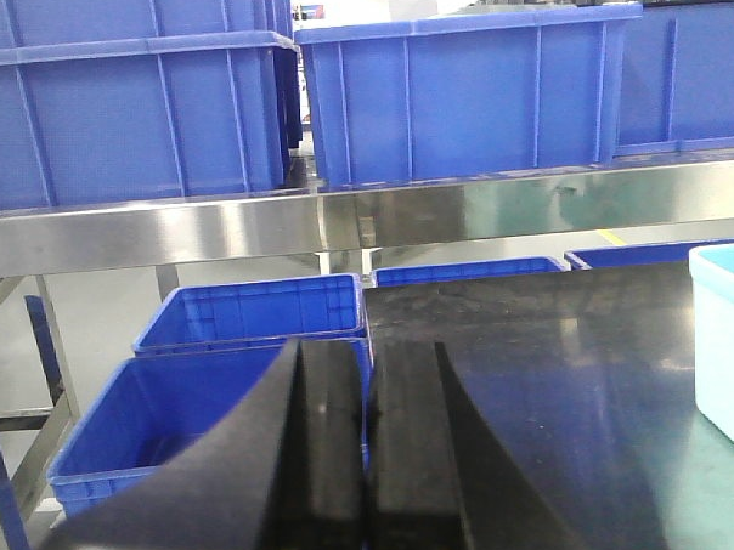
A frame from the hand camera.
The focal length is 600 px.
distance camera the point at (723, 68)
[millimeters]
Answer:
734 mm, roughly.
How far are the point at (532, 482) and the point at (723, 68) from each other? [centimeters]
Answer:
approx 63.7 cm
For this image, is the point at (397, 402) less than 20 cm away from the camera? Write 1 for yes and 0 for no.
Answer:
1
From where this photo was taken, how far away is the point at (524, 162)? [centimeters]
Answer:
Somewhere near 64.6 cm.
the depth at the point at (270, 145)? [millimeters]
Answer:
Estimated at 616 mm.
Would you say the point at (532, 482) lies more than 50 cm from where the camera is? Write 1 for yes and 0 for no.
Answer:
0
